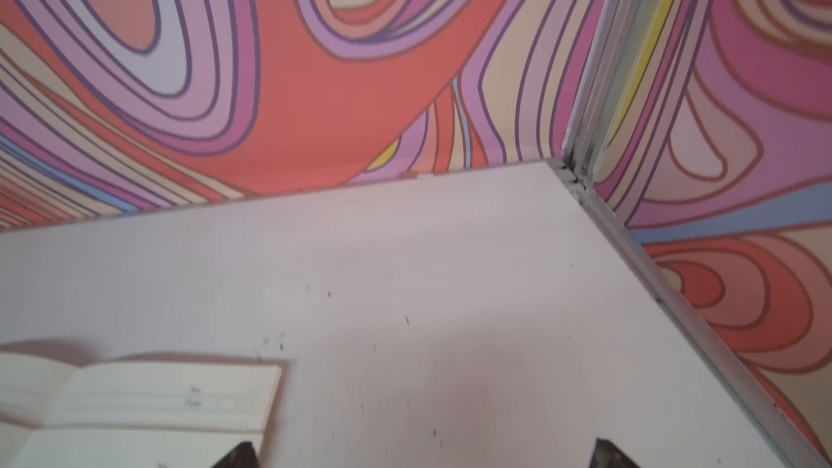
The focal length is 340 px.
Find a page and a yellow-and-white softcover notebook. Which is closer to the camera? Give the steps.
Page: at (149, 394), depth ≈ 23.2 cm
Yellow-and-white softcover notebook: at (81, 447), depth ≈ 20.9 cm
Comparison: 20.9 < 23.2
Answer: yellow-and-white softcover notebook
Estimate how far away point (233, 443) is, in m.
0.21
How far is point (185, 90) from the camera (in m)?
0.33
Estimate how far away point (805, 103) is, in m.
0.21
